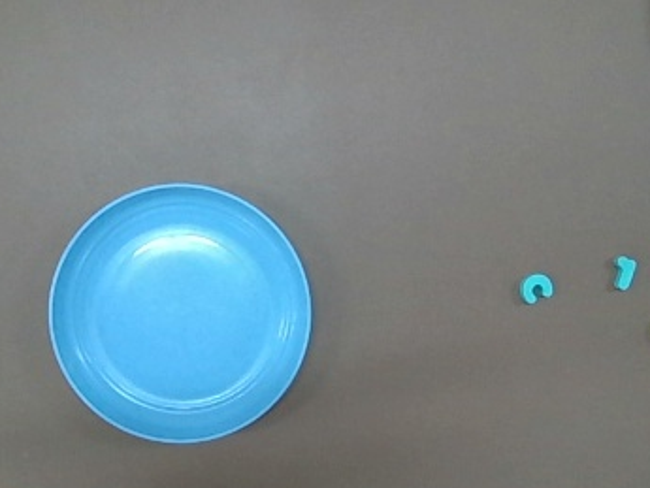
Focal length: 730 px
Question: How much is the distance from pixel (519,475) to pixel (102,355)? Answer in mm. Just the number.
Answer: 352

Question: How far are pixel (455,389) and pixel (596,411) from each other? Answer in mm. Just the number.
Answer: 121

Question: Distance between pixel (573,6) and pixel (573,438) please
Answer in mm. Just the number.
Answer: 351

